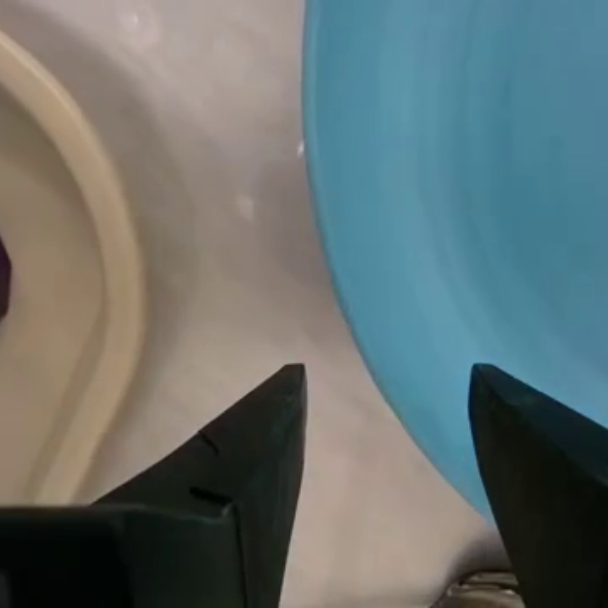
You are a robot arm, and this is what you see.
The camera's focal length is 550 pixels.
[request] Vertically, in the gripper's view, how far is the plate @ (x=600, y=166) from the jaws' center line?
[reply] up by 4.0 cm
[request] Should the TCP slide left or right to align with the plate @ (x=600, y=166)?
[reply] right
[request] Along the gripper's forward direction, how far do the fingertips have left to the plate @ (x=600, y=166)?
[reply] 4.5 cm
